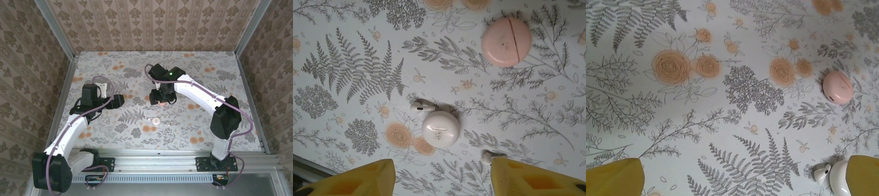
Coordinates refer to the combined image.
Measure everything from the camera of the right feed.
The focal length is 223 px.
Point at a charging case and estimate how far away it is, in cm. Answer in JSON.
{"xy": [838, 88], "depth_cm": 31.7}
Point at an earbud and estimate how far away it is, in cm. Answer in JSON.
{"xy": [821, 172], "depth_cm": 27.2}
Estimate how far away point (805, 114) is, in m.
0.30
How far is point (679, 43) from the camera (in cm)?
25.2
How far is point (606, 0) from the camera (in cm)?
23.1
